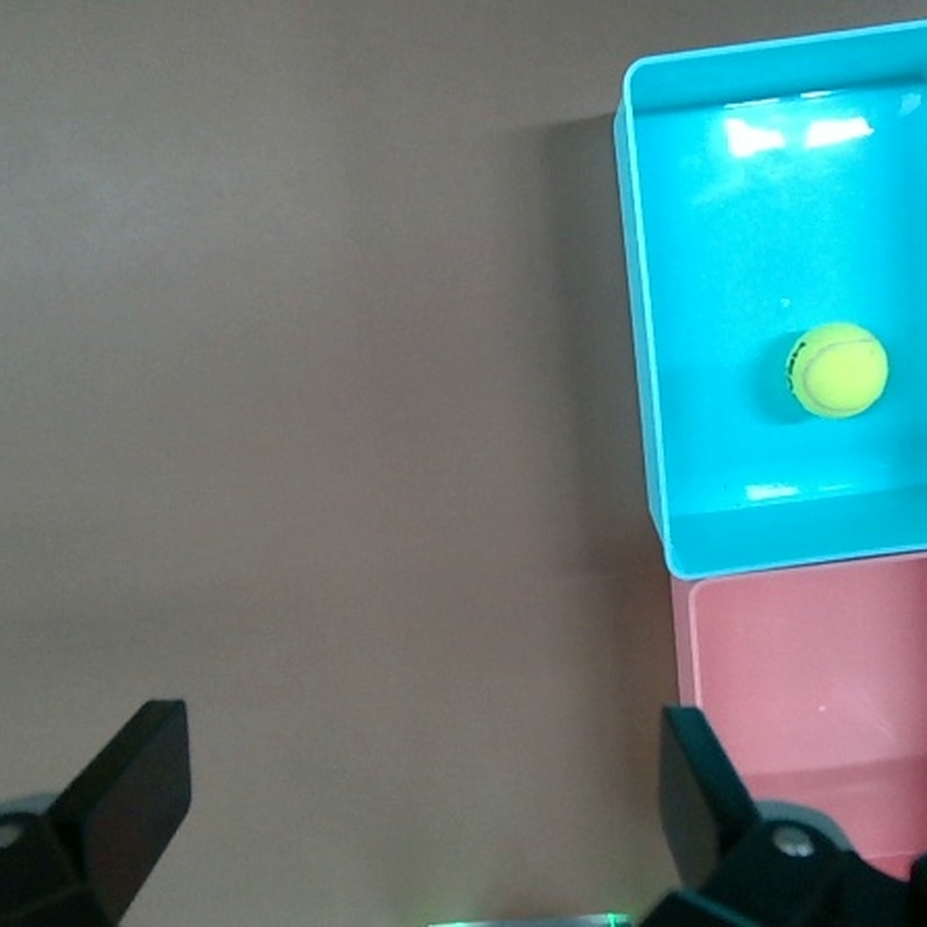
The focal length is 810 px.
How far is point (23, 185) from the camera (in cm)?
56.9
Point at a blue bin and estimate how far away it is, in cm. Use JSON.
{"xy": [840, 175], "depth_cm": 57.0}
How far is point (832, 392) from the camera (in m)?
0.545
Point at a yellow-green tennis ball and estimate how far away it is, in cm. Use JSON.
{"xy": [836, 361], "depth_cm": 54.0}
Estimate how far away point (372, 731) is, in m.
0.645
